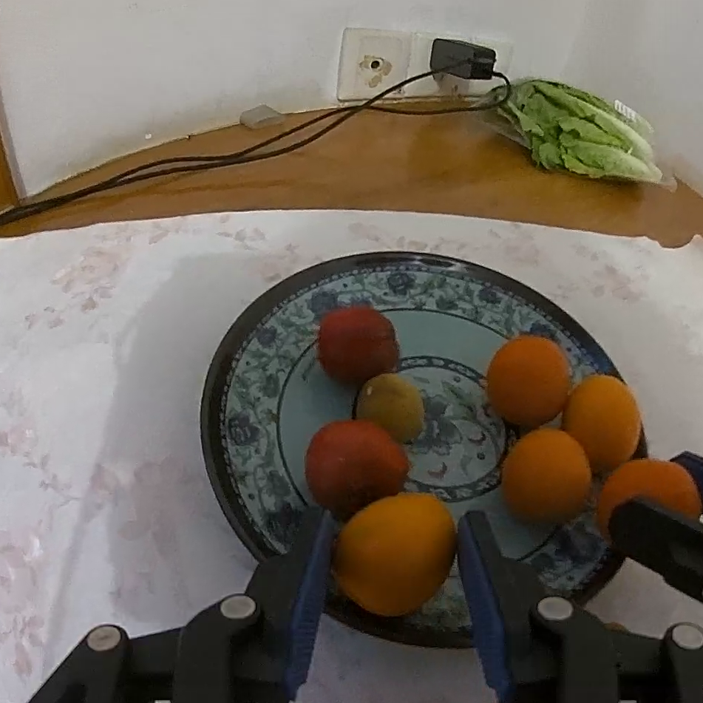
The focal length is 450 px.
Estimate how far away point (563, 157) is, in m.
0.39
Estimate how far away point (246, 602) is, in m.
0.08
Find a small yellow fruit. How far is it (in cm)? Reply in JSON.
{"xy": [391, 402], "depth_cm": 15.7}
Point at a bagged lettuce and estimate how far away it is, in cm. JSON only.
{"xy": [571, 128], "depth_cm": 37.3}
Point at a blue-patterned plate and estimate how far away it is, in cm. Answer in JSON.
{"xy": [267, 392], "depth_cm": 16.8}
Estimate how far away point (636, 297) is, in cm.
26.5
